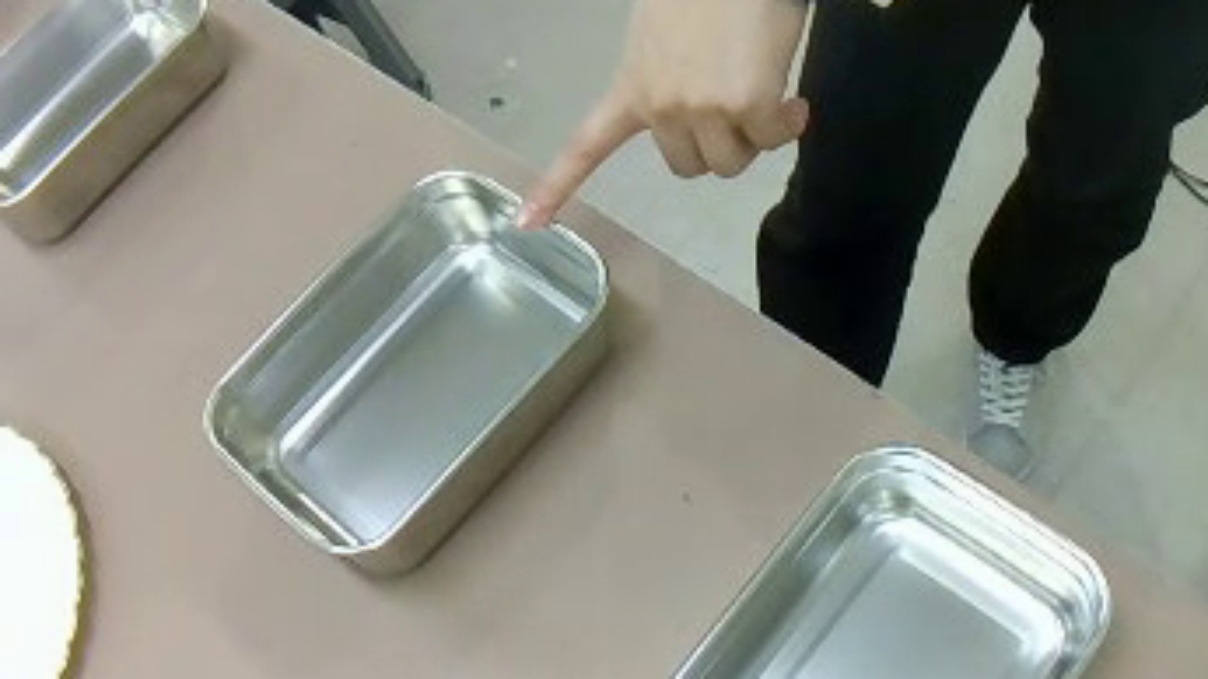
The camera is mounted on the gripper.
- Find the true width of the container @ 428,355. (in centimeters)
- 19.0 centimeters
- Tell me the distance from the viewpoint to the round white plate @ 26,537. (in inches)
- 23.6 inches
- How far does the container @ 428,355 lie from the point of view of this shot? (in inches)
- 24.8 inches
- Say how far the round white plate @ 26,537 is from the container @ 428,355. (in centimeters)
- 24.1 centimeters
